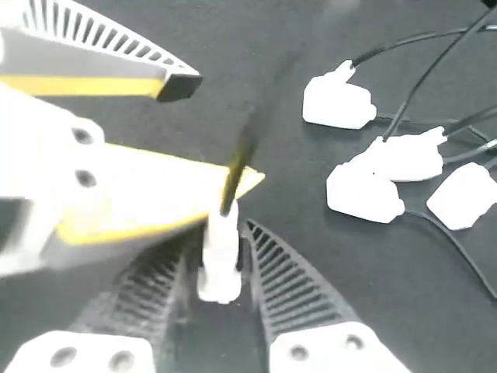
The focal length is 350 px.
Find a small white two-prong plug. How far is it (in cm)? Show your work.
Position in the image: (219, 267)
Endpoints: (202, 252), (238, 251)
Apparent span = √((238 - 202)² + (252 - 251)²) = 36 px
Physical span ≈ 1.2 cm
Depth = focal length × physical span / apparent span = 350 × 1.2 / 36 = 11.7 cm
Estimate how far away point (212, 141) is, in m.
0.263
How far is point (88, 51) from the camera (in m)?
0.101
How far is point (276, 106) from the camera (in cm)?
28.0
